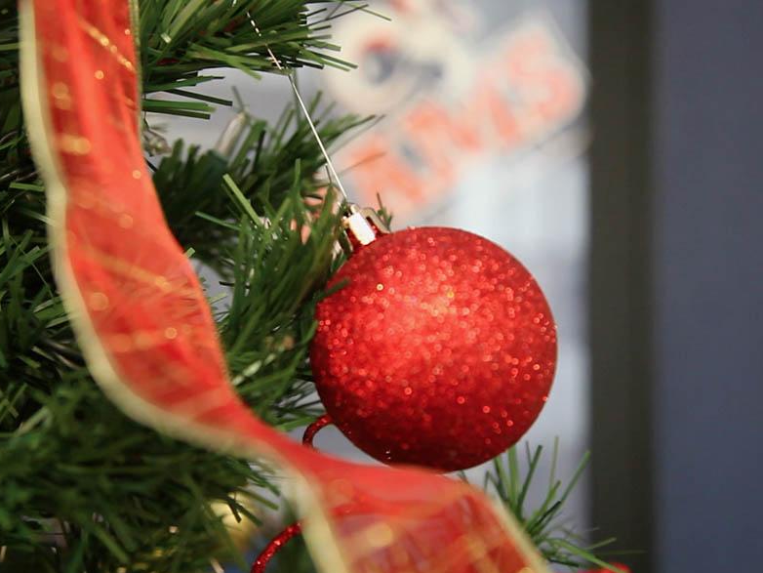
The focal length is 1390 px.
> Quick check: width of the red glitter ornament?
roughly 6.0 cm
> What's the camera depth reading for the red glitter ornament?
About 33.6 cm.
